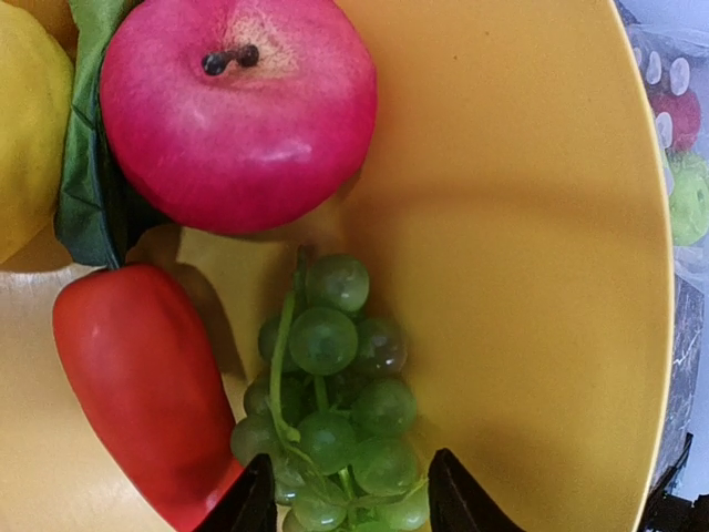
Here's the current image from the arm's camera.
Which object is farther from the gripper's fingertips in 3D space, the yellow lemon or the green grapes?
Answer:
yellow lemon
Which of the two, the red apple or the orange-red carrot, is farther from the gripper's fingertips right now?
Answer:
red apple
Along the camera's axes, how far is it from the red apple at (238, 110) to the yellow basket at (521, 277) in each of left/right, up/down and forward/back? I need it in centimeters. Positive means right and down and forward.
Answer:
(5.8, 3.2, 0.8)
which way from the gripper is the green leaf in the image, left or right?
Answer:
left
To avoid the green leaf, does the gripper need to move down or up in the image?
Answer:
down
